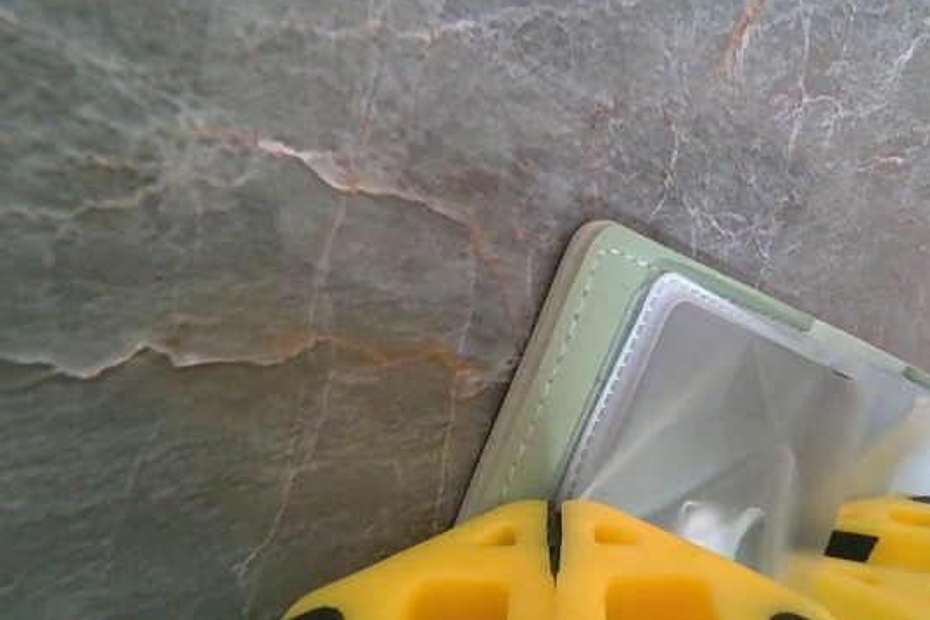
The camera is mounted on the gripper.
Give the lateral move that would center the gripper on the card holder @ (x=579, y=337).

3 millimetres right

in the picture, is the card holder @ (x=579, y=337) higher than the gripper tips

yes

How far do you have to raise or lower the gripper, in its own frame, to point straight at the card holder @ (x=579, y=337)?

27 millimetres up

